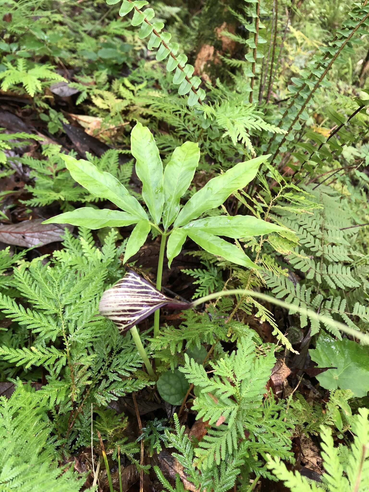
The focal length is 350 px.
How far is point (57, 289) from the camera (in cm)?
37.3
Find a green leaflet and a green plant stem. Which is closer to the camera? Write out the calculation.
Green leaflet: at (233, 226), depth ~ 29.7 cm
Green plant stem: at (159, 281), depth ~ 33.7 cm
Depths: 29.7 < 33.7
Closer: green leaflet
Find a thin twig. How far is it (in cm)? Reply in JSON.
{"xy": [267, 60], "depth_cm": 54.0}
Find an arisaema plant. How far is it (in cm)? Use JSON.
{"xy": [168, 205], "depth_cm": 32.5}
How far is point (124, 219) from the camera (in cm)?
31.1
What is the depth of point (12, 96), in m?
0.78
